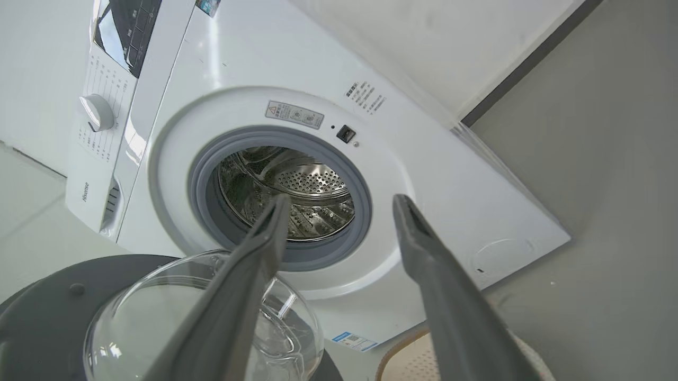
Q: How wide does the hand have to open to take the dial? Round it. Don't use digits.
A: four centimetres
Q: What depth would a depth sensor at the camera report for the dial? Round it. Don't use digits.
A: thirty-eight centimetres
